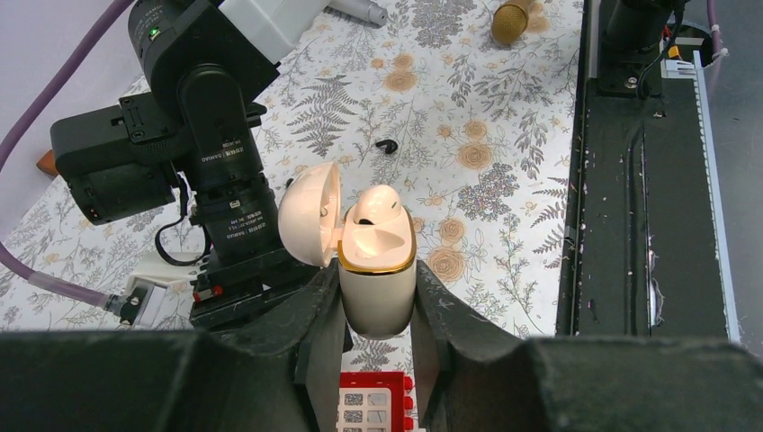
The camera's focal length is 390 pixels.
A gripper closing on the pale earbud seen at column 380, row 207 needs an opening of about 0.6 inches.
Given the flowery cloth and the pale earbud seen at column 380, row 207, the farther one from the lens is the flowery cloth.
